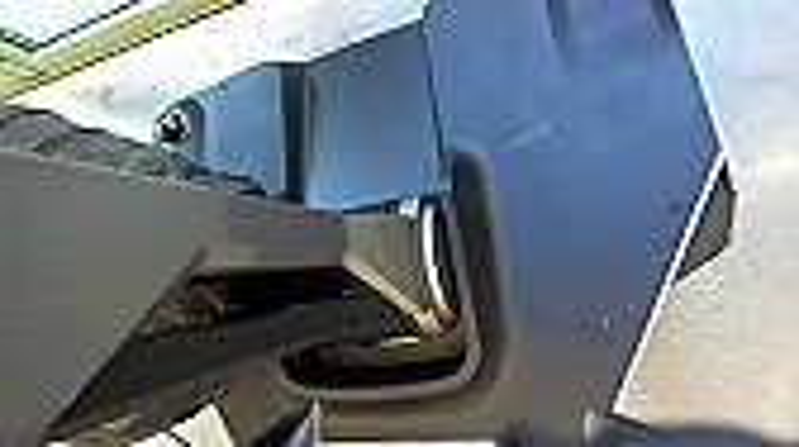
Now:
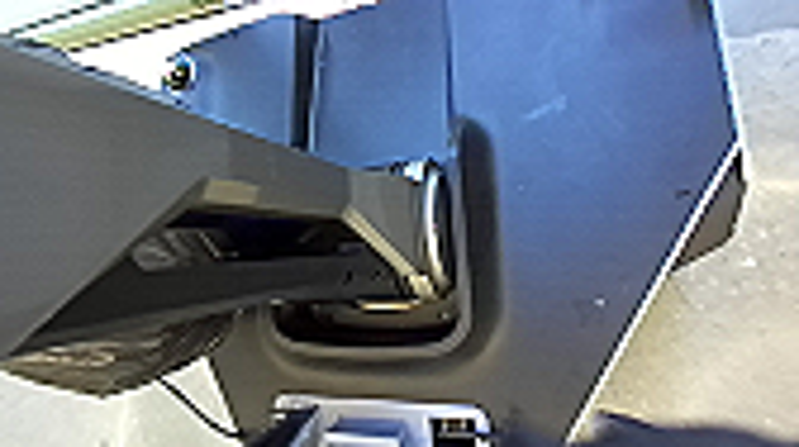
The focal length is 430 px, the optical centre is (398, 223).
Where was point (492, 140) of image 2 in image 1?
[482, 169]
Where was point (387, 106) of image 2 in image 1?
[377, 144]
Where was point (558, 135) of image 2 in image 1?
[547, 160]
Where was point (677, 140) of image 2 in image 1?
[663, 156]
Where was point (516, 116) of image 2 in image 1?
[503, 145]
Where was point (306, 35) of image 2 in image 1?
[292, 81]
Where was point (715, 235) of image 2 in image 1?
[711, 244]
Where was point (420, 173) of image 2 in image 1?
[416, 209]
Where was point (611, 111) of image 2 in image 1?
[595, 133]
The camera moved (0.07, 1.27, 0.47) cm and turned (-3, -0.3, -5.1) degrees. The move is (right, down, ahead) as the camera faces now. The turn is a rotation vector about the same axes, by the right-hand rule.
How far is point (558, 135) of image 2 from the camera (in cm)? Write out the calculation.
In image 1: (547, 160)
Lens distortion: small
With the camera's turn undone = (547, 160) rotated by (3, 0.3, 5.1) degrees = (557, 150)
Disparity in y = 150 - 135 = 15 px
Pixels from centre = 150 - 223 = -73 px
Depth = (focal length · move down - pixels from centre · move ahead) / disparity = (430 · 1.27 - (-73) · 0.47) / 15 = (546.1 - (-34.31)) / 15 = 580.41 / 15 = 38.7 cm
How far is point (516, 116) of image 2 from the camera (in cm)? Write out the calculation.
In image 1: (503, 145)
Lens distortion: small
With the camera's turn undone = (503, 145) rotated by (3, 0.3, 5.1) degrees = (514, 131)
Disparity in y = 131 - 116 = 15 px
Pixels from centre = 131 - 223 = -92 px
Depth = (focal length · move down - pixels from centre · move ahead) / disparity = (430 · 1.27 - (-92) · 0.47) / 15 = (546.1 - (-43.24)) / 15 = 589.34 / 15 = 39.3 cm
